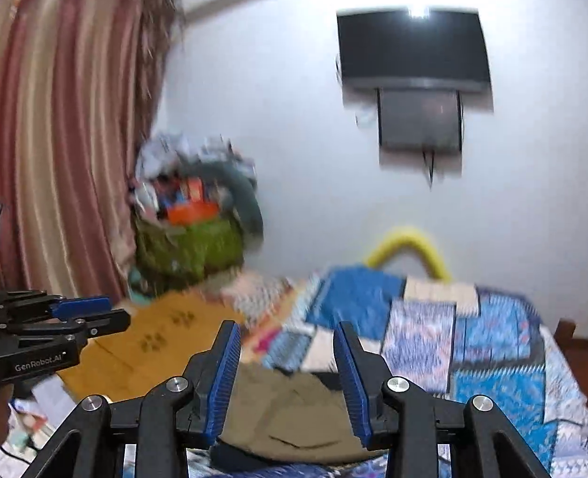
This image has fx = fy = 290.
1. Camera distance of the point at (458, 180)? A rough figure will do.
About 1216 millimeters
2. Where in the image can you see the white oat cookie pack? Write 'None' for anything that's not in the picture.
None
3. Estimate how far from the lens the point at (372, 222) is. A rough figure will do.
About 1470 millimeters
